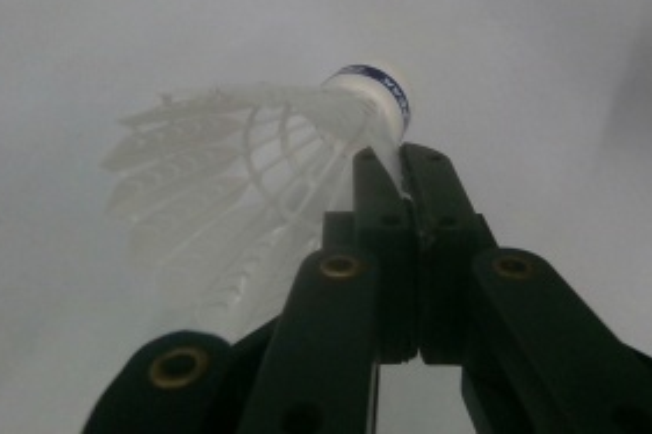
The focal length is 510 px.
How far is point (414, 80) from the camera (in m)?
0.222
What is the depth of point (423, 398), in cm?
17.0
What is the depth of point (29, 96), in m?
0.162
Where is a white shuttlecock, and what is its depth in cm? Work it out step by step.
Location: (212, 196)
Opposite edges: (134, 253), (407, 104)
Size in the image = sqrt((407 - 134)^2 + (253 - 104)^2) = 311 px
Actual size ≈ 9.4 cm
Depth = focal length * actual size / size in the image = 510 * 9.4 / 311 = 15.4 cm
